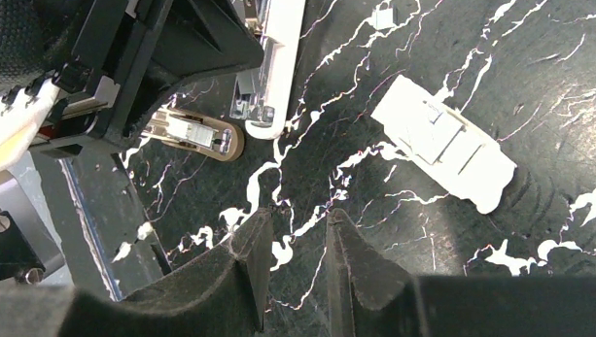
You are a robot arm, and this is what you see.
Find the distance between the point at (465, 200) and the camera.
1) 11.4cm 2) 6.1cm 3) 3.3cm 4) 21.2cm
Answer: 4)
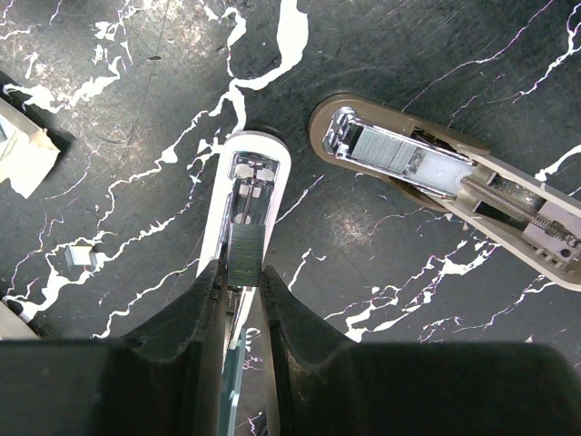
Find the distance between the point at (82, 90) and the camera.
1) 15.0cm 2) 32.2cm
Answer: 1)
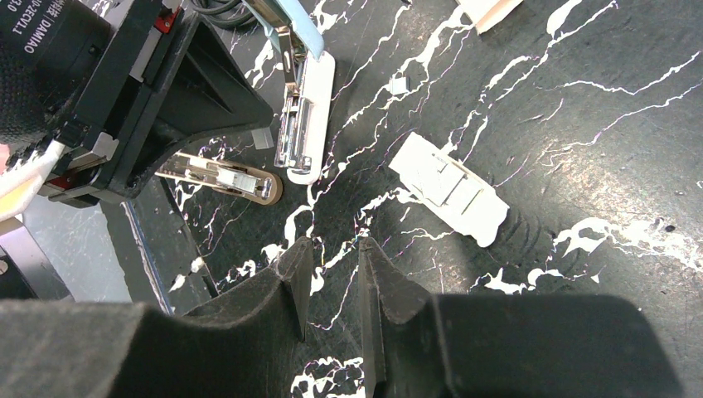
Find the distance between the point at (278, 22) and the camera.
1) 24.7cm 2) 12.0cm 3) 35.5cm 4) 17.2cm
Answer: 1)
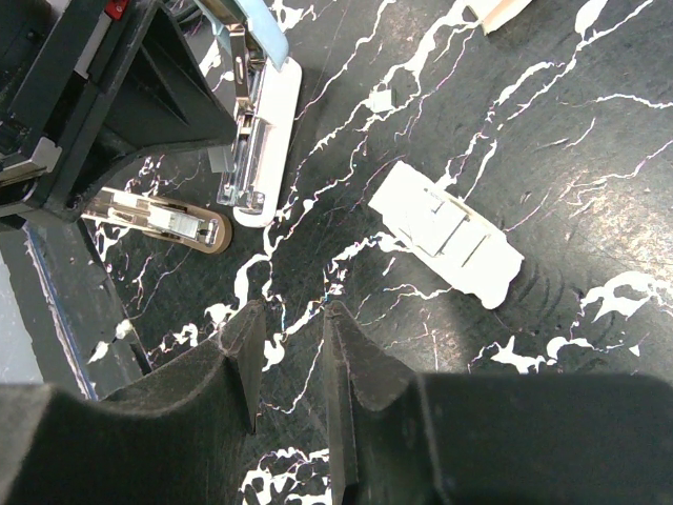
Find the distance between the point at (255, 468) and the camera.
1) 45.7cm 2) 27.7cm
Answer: 2)
